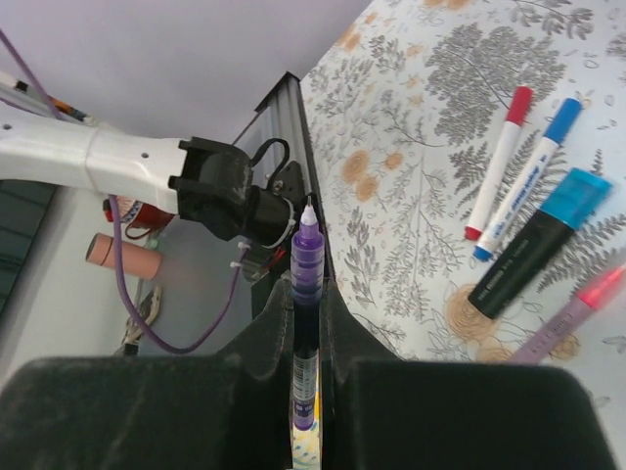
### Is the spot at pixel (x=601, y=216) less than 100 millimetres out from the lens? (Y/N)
N.

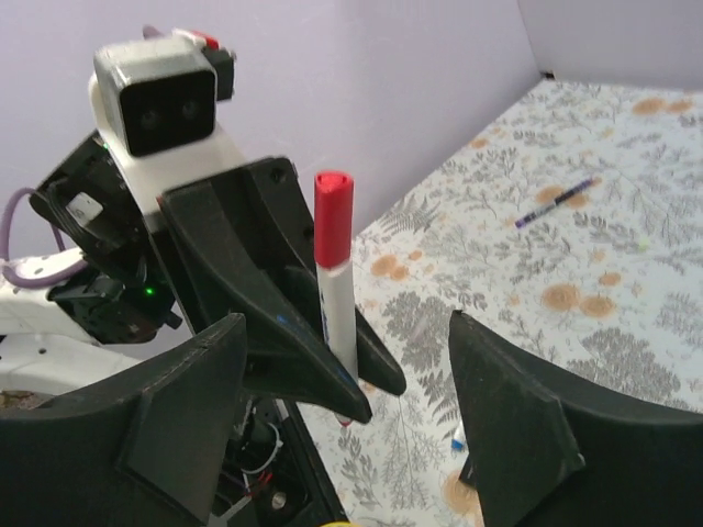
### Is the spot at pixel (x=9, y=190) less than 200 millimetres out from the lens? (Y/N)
N.

